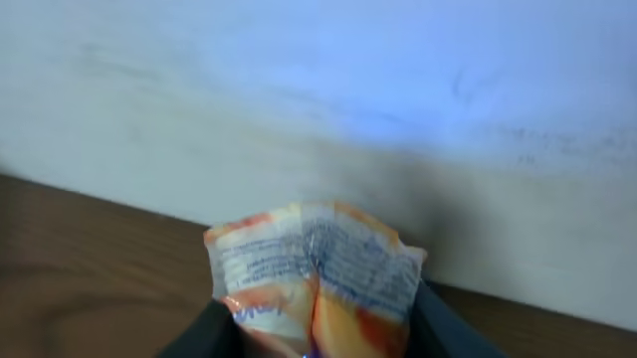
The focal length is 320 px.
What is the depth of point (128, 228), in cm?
27.1
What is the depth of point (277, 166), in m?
0.20
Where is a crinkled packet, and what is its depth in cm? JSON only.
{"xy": [317, 268], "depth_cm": 6.3}
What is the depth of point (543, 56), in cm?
11.7
